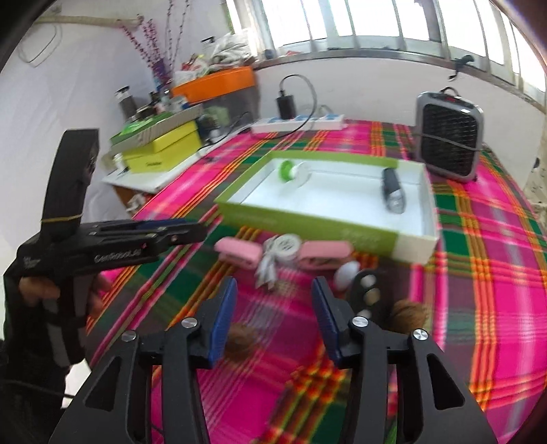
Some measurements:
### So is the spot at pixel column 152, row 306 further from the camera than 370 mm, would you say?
No.

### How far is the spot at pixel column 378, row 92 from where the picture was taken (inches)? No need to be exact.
18 in.

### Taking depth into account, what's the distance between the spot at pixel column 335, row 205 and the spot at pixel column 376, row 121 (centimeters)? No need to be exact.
About 41 cm, straight-line.

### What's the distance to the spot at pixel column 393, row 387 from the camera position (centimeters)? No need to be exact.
The camera is 9 cm from the spot at pixel column 393, row 387.

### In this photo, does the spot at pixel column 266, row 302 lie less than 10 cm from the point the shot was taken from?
No.

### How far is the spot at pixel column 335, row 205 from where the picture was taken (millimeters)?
The camera is 247 mm from the spot at pixel column 335, row 205.

